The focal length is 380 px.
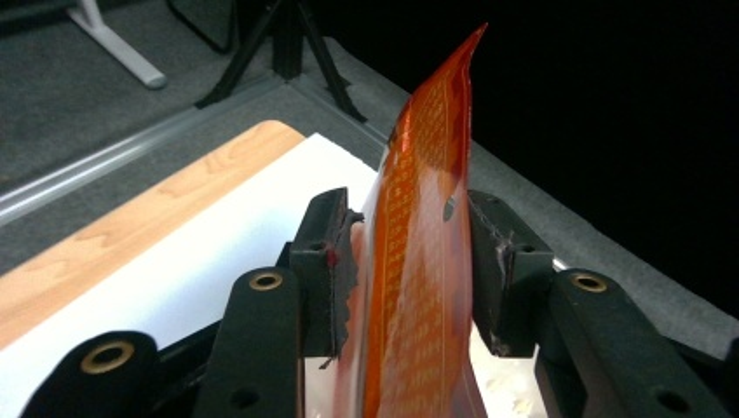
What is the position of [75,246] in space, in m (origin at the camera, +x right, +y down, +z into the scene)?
(-0.258, 0.033, 0.329)

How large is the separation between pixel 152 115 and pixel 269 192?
104.9 cm

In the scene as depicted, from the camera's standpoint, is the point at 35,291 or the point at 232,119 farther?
the point at 232,119

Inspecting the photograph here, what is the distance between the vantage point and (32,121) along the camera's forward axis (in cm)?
109.5

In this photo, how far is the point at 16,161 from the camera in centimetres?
101.1

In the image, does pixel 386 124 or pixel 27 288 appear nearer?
pixel 27 288

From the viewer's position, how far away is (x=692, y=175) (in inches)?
36.57

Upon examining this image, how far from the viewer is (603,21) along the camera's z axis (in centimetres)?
86.0

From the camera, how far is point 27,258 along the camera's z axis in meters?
0.878

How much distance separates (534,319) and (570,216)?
1440 millimetres

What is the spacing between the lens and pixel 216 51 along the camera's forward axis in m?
1.450

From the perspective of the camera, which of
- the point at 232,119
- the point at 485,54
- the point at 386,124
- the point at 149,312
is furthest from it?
the point at 386,124

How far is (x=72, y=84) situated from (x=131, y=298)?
1.280 m

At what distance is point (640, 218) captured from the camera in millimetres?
1077

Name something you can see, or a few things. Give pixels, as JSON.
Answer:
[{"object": "film", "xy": [419, 262]}]

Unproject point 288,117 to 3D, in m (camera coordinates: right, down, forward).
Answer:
(-0.288, -0.326, 1.341)

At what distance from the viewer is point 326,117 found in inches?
54.52
